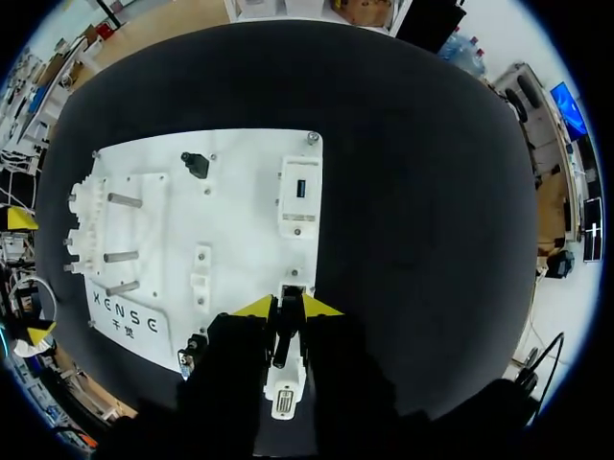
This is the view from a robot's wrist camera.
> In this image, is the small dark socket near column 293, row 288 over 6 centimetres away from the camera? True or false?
true
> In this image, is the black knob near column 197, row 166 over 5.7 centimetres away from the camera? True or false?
true
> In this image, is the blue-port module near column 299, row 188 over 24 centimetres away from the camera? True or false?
false
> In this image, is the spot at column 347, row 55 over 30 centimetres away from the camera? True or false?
false
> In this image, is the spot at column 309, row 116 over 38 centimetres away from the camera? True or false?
false
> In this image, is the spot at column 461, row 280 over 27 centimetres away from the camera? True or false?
false
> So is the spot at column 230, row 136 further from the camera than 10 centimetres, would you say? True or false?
true
